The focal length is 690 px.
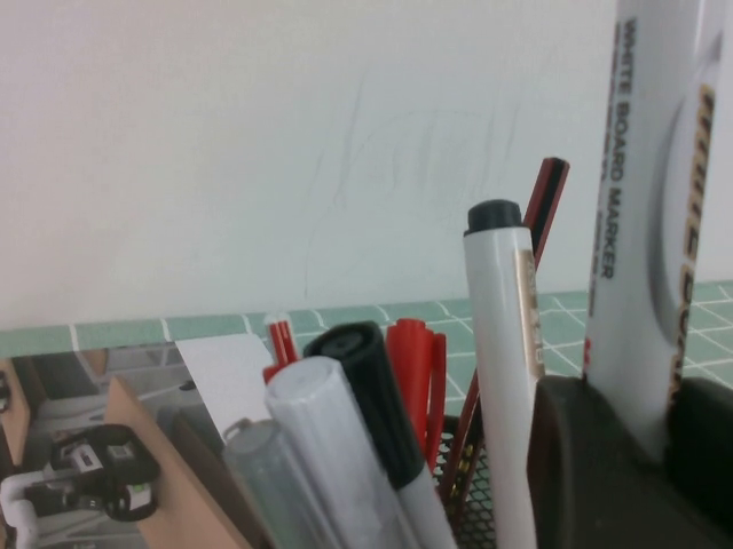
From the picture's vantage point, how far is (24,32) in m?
0.309

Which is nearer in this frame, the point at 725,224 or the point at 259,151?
the point at 259,151

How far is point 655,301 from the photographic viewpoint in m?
0.099

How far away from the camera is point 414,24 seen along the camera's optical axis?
0.389m

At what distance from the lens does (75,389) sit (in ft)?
1.091

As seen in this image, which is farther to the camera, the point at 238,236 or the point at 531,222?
the point at 238,236

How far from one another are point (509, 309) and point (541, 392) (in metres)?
0.050

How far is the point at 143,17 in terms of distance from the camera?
327 millimetres

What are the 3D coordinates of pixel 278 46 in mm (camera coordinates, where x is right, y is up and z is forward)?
(-42, 123, 362)

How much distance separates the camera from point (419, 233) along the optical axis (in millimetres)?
462

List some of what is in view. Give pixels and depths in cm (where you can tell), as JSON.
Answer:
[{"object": "dark-red pencil", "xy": [549, 200], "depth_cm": 17.9}, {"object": "pen", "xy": [660, 205]}]

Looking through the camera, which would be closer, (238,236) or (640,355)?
(640,355)

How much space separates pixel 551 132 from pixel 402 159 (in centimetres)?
11.3

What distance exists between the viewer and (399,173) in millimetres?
432

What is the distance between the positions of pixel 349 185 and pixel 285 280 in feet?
0.235

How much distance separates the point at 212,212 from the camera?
1.277ft

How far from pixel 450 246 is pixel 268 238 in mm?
134

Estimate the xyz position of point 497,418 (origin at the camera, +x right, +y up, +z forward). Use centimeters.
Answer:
(3.2, -3.1, 16.0)
